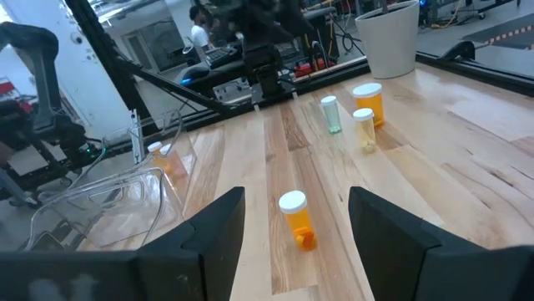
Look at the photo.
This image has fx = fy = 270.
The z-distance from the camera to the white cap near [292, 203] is 27.8cm.
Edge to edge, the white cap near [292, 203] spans 2.9cm.
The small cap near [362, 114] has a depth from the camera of 43.8cm.
